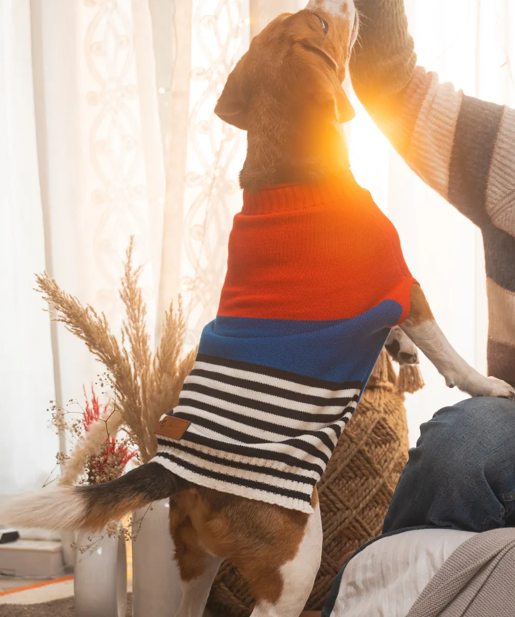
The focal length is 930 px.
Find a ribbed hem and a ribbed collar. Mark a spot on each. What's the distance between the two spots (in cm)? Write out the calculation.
Ribbed hem: pixel (234, 488), depth: about 102.0 cm
Ribbed collar: pixel (297, 196), depth: about 111.1 cm
Difference in the image plane: about 34.0 cm
Depth difference = 111.1 - 102.0 = 9.1 cm
Total distance = sqrt(difference in the image plane^2 + depth difference^2) = sqrt(34.0^2 + 9.1^2) = 35.2 cm
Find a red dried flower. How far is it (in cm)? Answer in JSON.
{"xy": [109, 447], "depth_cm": 133.6}
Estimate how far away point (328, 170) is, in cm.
113.3
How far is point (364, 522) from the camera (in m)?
1.325
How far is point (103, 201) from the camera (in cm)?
178.1
